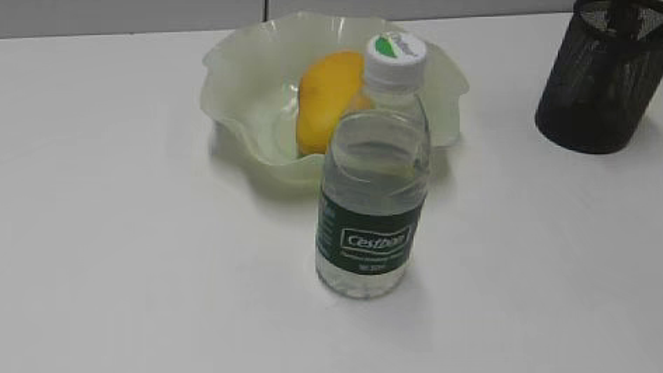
What does the bottle @ 377,156 measure across? A rough figure will do. 6 cm
Tell me the distance between the camera and the bottle @ 377,156. A rough figure will do. 38 cm
